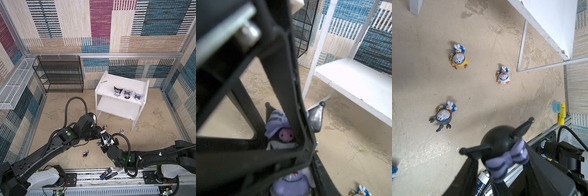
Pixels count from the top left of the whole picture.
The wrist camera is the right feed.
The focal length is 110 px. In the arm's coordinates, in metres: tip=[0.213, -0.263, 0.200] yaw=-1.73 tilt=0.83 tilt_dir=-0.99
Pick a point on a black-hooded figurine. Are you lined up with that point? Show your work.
Black-hooded figurine: pixel (498, 144)
Going straight down, the gripper lands at: (451, 126)
Offset right in the picture: about -0.012 m (measured in the arm's xy plane; from this camera angle, the point appears right of the landing spot)
Offset up in the picture: about 0.015 m (measured in the arm's xy plane; from this camera angle, the point appears below the landing spot)
Picture right, in the arm's axes = (cos(yaw), sin(yaw)) = (cos(-1.73), sin(-1.73)) = (-0.159, -0.987)
Picture up, in the arm's axes = (-sin(yaw), cos(yaw)) = (0.987, -0.159)
Move = offset right * picture right + offset up * picture up = -0.012 * (-0.159, -0.987) + 0.015 * (0.987, -0.159) = (0.017, 0.009) m
Target = tip + move = (0.213, -0.263) + (0.017, 0.009) = (0.230, -0.254) m
Distance to move = sqrt(0.017^2 + 0.009^2) = 0.019 m
Lined up (within 0.02 m)? 0.019 < 0.02, so yes
